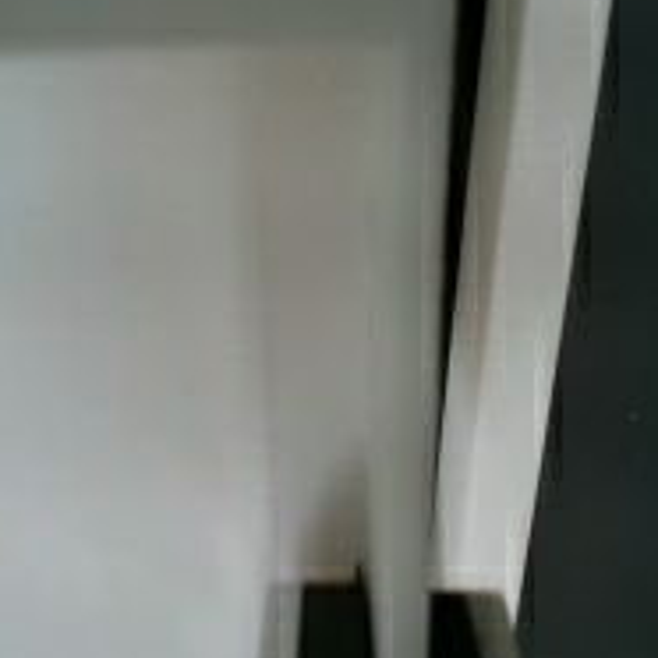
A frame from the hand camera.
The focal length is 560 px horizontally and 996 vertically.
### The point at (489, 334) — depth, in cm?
I'd say 15.8 centimetres.

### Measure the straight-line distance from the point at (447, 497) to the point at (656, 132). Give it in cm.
Best guess: 8.9 centimetres.

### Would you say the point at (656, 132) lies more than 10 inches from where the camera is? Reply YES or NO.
NO

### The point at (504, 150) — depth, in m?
The camera is 0.148 metres from the point at (504, 150).

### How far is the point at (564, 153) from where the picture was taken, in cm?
That's 14.2 centimetres.

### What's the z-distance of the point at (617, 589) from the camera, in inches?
About 8.2 inches.

